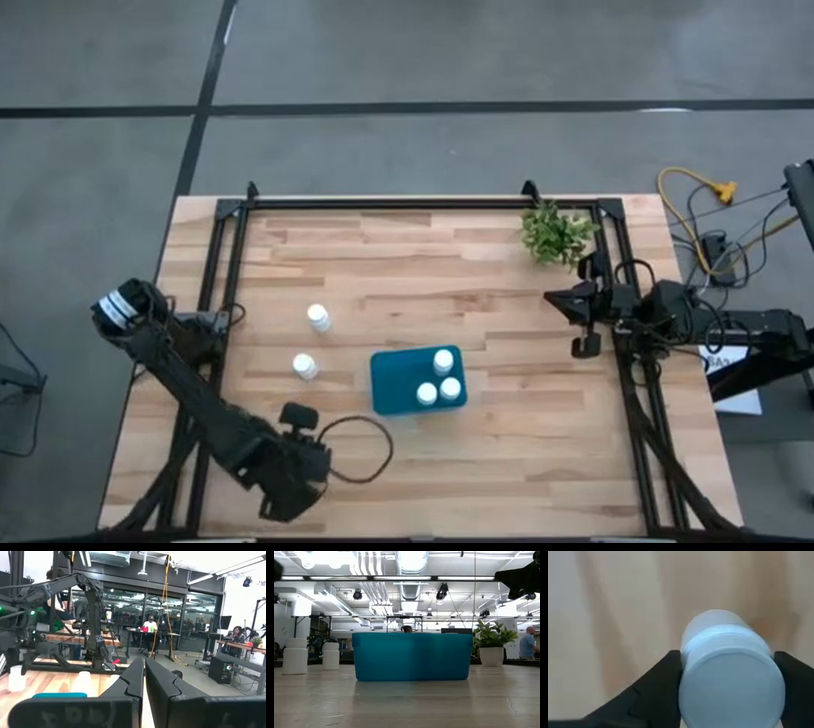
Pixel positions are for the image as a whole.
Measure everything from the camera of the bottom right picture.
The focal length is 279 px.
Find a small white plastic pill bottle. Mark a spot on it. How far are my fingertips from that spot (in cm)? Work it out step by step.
Where the fingertips would meet: pixel (728, 664), depth ≈ 11.0 cm
Small white plastic pill bottle: pixel (731, 689), depth ≈ 8.7 cm
Ahead = object depth − fingertip depth = 8.7 − 11.0 = -2.3 cm
Right of the fingertips ≈ -0.1 cm
Down from the fingertips ≈ 0.4 cm
Straight-line distance = √(ahead² + right² + down²) = √((-2.3)² + (-0.1)² + 0.4²) = 2.3 cm
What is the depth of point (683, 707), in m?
0.088
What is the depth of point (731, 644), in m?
0.087
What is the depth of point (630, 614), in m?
0.168
